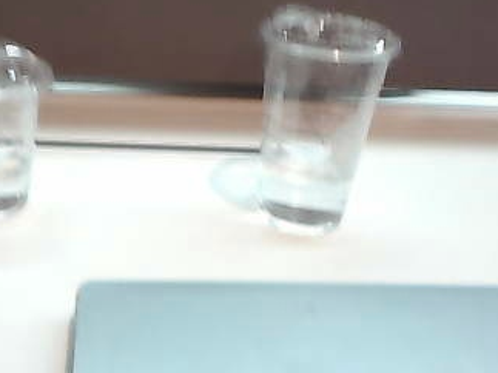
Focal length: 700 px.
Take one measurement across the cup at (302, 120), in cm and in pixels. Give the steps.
True size ~ 15.6 cm
Endpoints: (271, 215), (338, 13)
Apparent size = sqrt((338 - 271)**2 + (215 - 13)**2) = 213 px
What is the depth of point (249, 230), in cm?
51.8
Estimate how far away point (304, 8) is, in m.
0.711
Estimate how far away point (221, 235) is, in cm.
50.9
